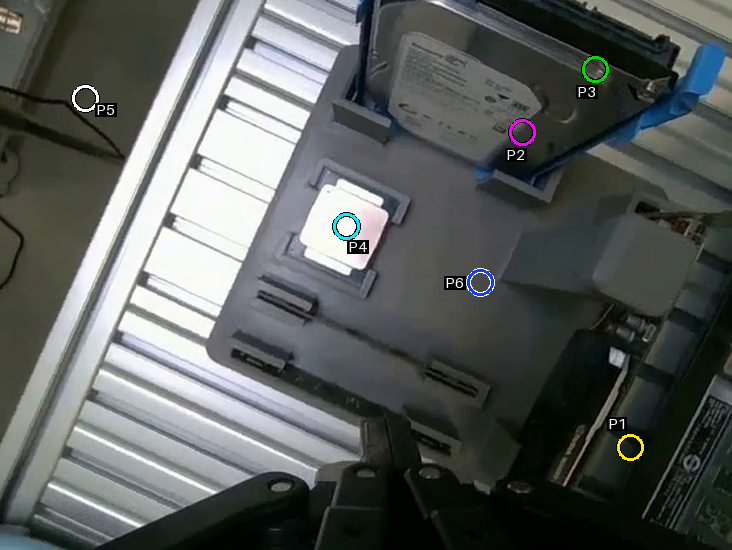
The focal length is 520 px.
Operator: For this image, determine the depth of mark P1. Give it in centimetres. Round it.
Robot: 33
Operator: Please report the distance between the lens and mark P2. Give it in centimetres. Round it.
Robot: 23
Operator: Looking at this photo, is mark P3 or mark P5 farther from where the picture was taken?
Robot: mark P5
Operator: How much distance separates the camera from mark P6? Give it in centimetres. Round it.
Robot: 31
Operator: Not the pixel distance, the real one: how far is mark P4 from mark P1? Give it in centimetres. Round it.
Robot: 22
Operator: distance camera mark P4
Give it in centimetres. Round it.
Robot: 30
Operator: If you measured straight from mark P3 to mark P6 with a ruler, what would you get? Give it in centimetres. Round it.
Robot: 16
